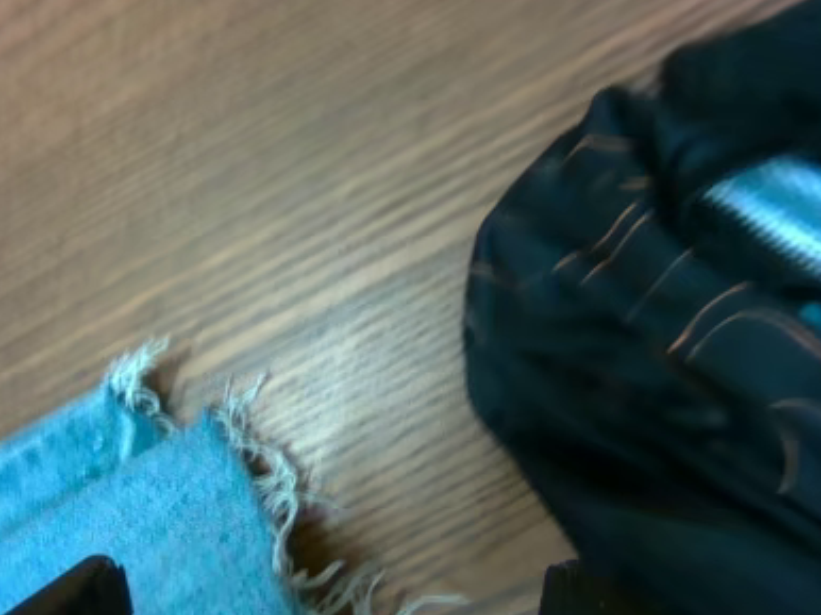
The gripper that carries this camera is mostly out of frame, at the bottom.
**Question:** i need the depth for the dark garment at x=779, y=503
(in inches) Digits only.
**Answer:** 6.3

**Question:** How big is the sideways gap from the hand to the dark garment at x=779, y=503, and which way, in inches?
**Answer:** right 4.1

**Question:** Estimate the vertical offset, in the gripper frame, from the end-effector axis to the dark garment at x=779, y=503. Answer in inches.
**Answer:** down 1.1

